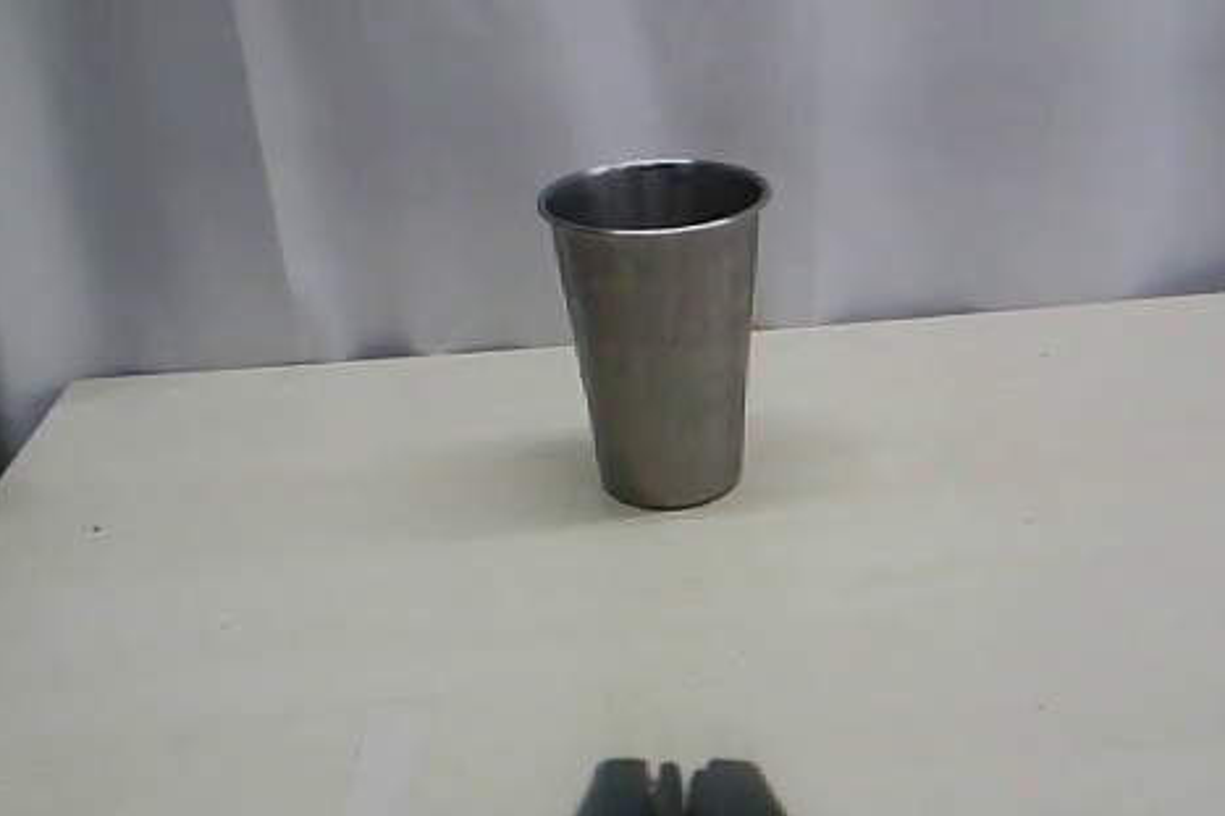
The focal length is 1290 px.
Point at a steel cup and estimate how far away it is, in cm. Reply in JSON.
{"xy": [657, 331], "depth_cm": 47.5}
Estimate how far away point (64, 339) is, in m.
0.65
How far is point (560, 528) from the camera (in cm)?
51.7
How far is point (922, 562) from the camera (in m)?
0.48
